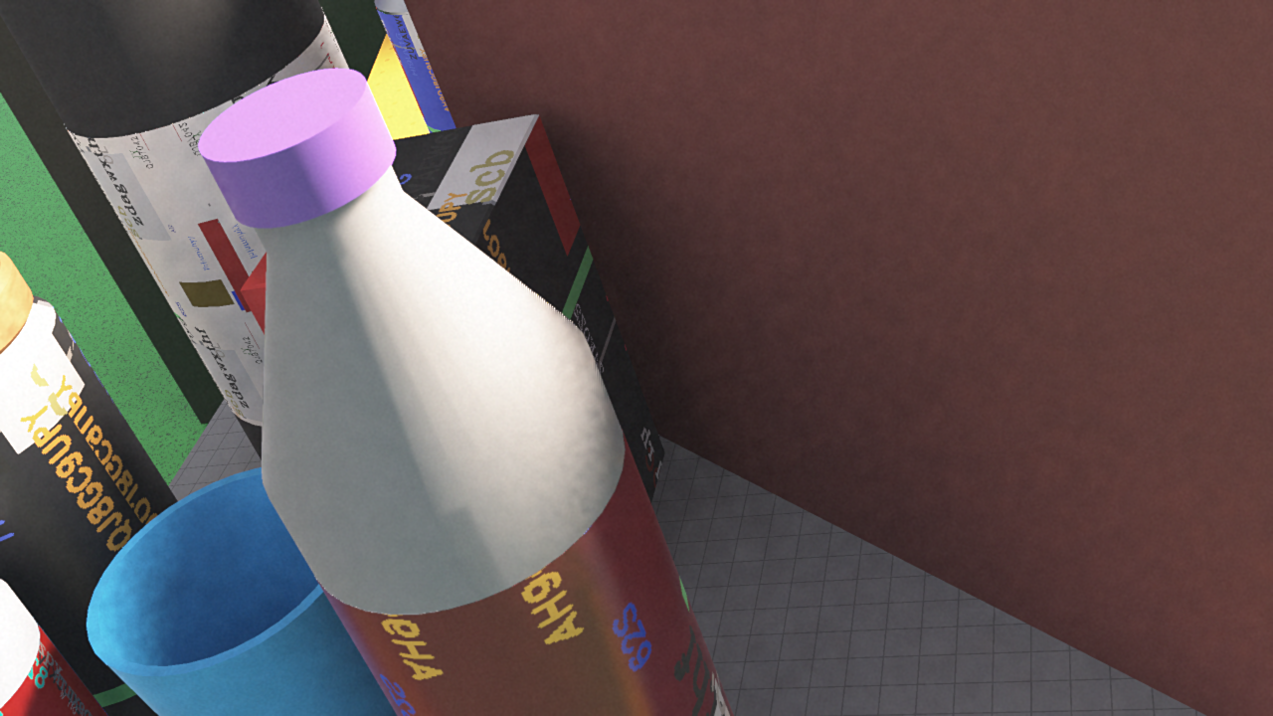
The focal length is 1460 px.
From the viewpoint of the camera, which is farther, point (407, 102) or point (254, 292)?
point (407, 102)

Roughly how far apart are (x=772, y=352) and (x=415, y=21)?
0.155m

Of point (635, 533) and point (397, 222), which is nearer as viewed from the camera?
point (397, 222)

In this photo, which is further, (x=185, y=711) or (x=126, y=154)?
(x=126, y=154)

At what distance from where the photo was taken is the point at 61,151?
2108 mm

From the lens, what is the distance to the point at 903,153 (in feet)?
1.031

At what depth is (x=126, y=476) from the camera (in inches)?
16.48

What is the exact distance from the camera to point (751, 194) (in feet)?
1.209

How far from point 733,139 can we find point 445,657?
0.497 feet

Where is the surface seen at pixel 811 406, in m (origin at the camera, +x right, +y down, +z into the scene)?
(0.049, 0.013, 0.409)

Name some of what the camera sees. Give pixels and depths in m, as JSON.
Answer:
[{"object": "bottle", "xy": [445, 440], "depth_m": 0.253}]

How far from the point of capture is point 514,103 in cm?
43.7

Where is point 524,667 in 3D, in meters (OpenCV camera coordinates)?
(-0.021, 0.059, 0.278)

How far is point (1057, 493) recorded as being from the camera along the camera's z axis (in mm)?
345

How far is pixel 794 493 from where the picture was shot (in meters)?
0.449

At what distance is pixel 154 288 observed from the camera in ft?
7.370

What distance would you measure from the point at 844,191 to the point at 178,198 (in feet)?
0.703
